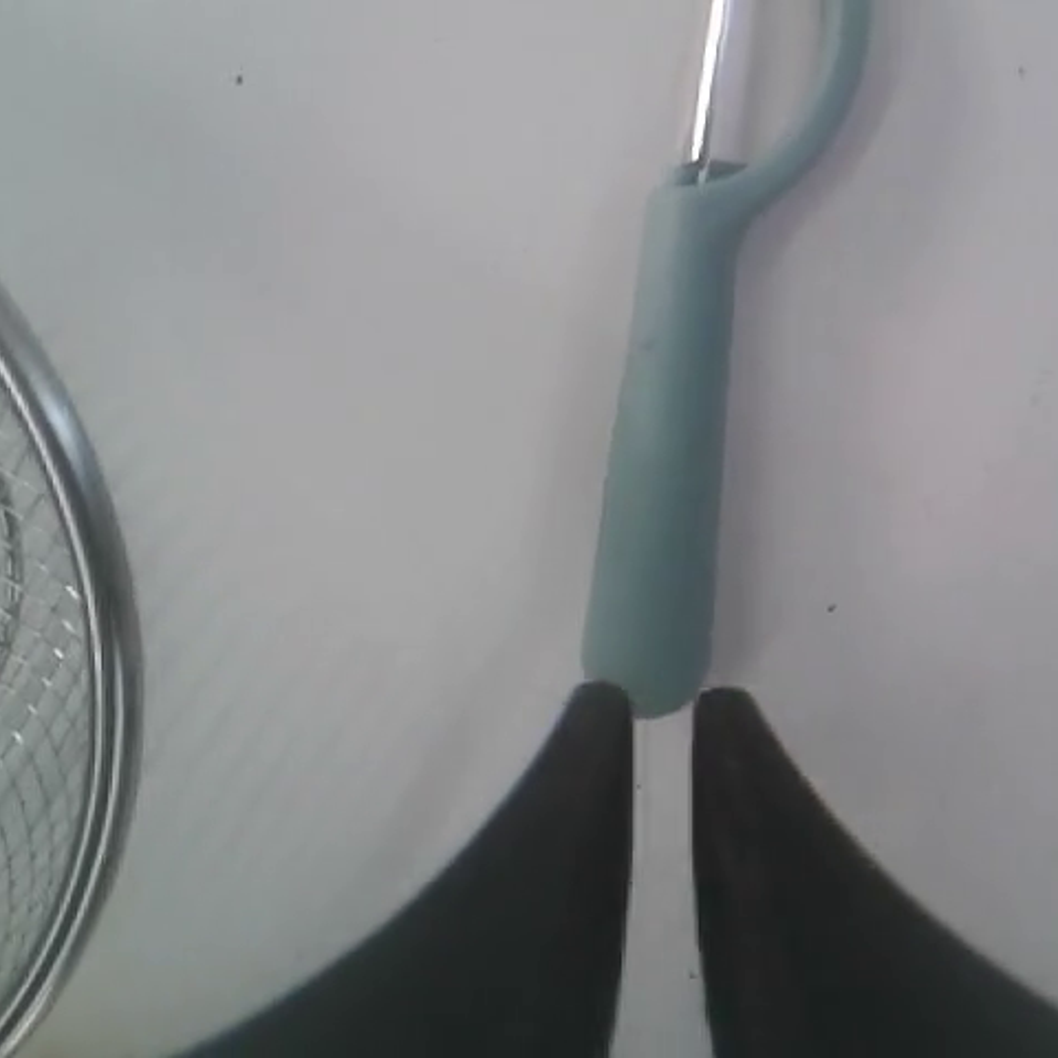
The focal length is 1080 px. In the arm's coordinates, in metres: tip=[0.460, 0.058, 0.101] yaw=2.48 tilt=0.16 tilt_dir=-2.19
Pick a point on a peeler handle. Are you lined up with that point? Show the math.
Peeler handle: pixel (666, 488)
Spot straight below the gripper: (655, 573)
Offset right in the picture ≈ 0.002 m
Offset up in the picture ≈ 0.015 m
Picture right, in the arm's axes = (cos(yaw), sin(yaw)) = (cos(2.48), sin(2.48)) = (-0.789, 0.614)
Picture up, in the arm's axes = (-sin(yaw), cos(yaw)) = (-0.614, -0.789)
Move = offset right × picture right + offset up × picture up = 0.002 × (-0.789, 0.614) + 0.015 × (-0.614, -0.789) = (-0.011, -0.011) m
Goal = tip + move = (0.460, 0.058) + (-0.011, -0.011) = (0.449, 0.047) m
Distance to move = √((-0.011)² + (-0.011)²) = 0.016 m
Lined up (within 0.02 m)? 0.016 < 0.02, so yes
